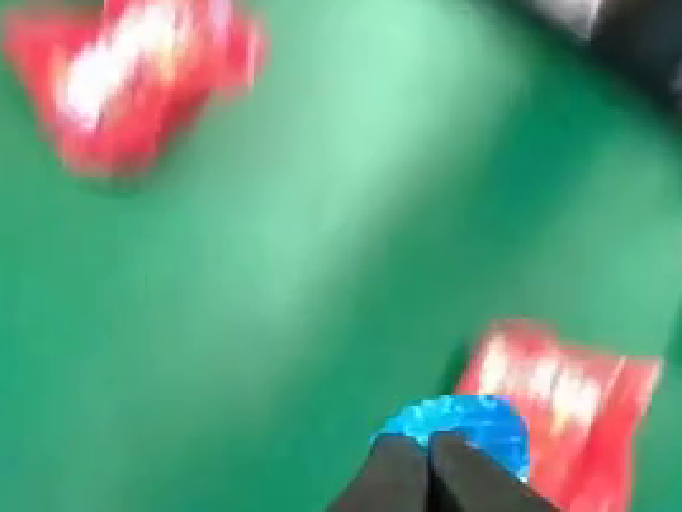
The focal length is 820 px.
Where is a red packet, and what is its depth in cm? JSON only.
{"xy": [125, 67], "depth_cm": 27.0}
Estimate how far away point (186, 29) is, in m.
0.279
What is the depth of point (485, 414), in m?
0.119
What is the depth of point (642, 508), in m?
0.323
